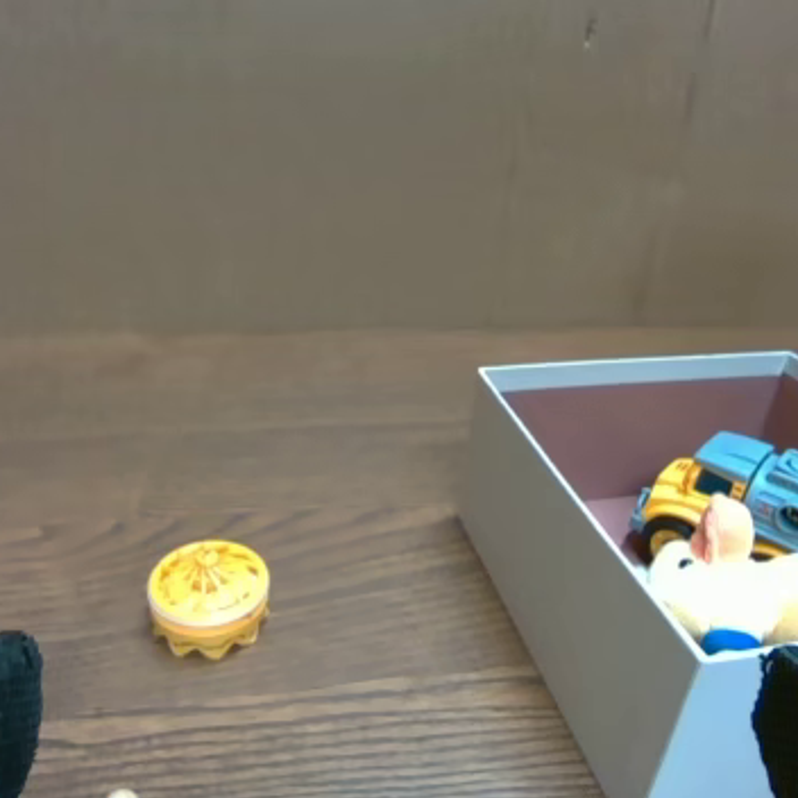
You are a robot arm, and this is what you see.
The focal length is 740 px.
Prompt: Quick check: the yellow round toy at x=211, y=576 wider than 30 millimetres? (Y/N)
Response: Y

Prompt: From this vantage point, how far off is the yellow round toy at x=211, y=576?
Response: approx. 318 millimetres

